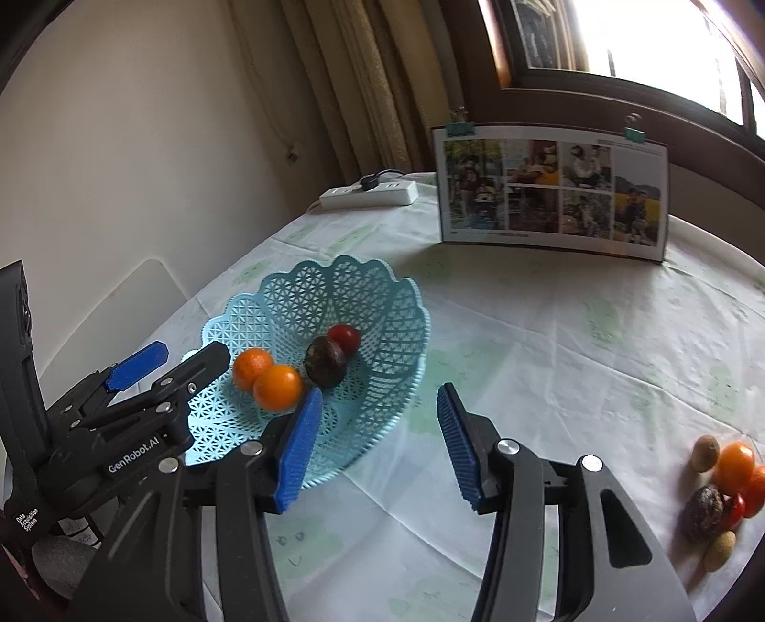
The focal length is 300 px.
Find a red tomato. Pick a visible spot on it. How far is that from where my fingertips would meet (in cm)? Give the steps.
Where the fingertips would meet: pixel (382, 397), depth ≈ 12.9 cm
Red tomato: pixel (346, 335), depth ≈ 23.9 cm
Ahead = object depth - fingertip depth = 23.9 - 12.9 = 11.0 cm
Right of the fingertips ≈ -2.8 cm
Down from the fingertips ≈ -2.1 cm
Distance = sqrt(ahead^2 + right^2 + down^2) = sqrt(11.0^2 + (-2.8)^2 + (-2.1)^2) = 11.5 cm
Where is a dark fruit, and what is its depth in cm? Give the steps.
Location: (325, 359)
Opposite edges: (308, 346), (342, 380)
Size in pixels = sqrt((342 - 308)^2 + (380 - 346)^2) = 48 px
Real size ≈ 3.7 cm
Distance = focal length * real size / size in pixels = 300 * 3.7 / 48 = 23.1 cm
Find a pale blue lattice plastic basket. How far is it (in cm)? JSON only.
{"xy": [293, 307], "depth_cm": 28.6}
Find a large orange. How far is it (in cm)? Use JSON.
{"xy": [277, 389], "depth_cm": 20.6}
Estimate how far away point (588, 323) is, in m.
0.21
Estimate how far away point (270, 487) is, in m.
0.06
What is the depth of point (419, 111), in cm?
60.5
